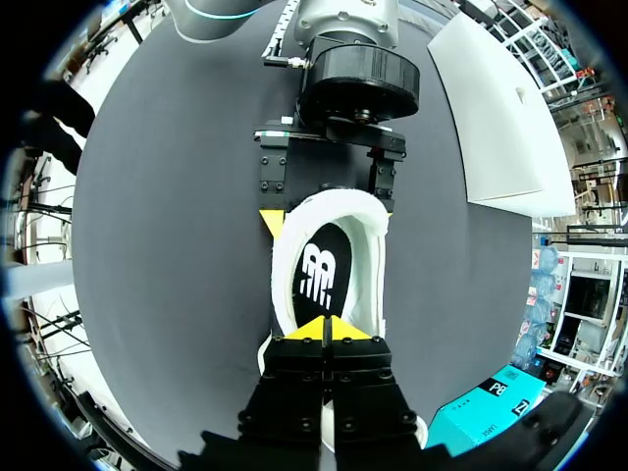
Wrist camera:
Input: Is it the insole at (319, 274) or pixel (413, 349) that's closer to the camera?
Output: the insole at (319, 274)
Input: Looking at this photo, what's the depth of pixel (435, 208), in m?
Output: about 0.250 m
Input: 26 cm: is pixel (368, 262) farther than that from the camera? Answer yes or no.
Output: no
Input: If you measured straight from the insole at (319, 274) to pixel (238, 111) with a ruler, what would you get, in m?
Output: about 0.214 m
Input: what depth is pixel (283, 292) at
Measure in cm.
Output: about 13.6 cm
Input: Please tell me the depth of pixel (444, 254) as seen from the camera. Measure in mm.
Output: about 255 mm
